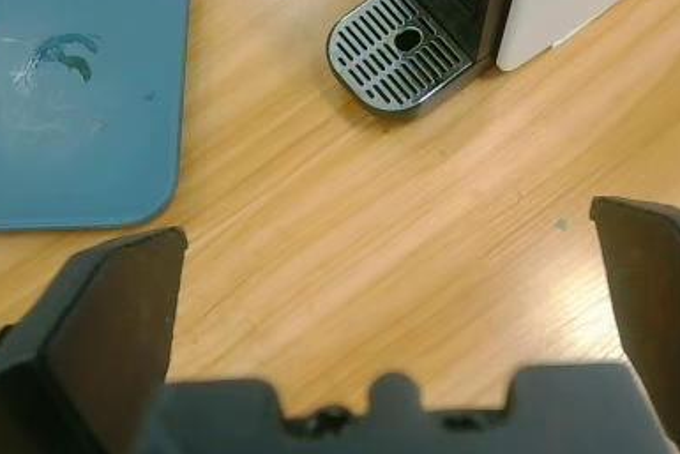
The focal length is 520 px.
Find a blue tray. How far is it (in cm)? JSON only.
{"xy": [64, 94], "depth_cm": 37.4}
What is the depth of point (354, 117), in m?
0.366
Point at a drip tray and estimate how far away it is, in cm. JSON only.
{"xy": [394, 55], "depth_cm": 34.8}
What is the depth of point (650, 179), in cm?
34.9
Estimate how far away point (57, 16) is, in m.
0.389
